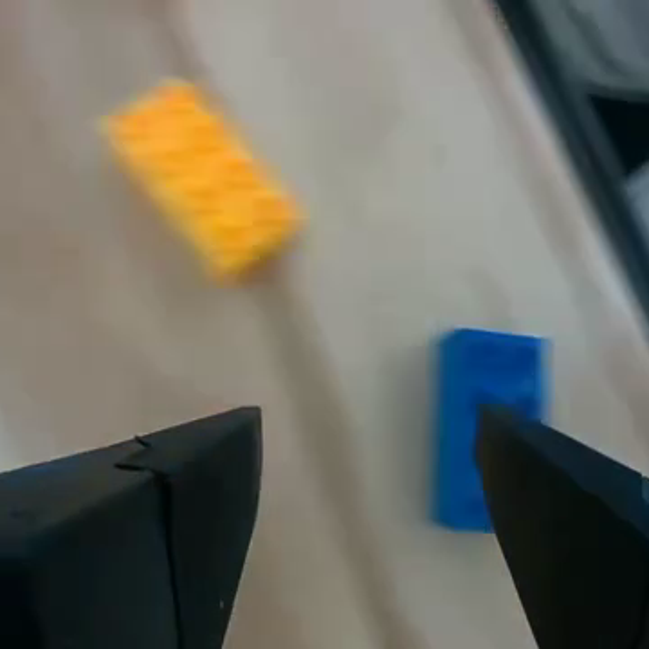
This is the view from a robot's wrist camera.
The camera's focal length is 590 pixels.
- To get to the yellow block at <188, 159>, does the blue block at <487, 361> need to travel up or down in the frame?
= up
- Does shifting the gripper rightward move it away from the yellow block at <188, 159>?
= Yep
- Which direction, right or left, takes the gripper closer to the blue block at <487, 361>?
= right
